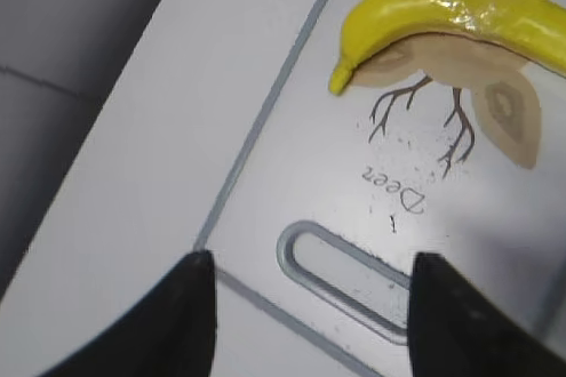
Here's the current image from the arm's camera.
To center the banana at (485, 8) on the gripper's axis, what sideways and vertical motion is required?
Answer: right: 10.1 centimetres; up: 3.4 centimetres
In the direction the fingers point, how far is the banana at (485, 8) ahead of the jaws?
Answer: 22.6 centimetres
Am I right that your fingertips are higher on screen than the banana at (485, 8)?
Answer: no
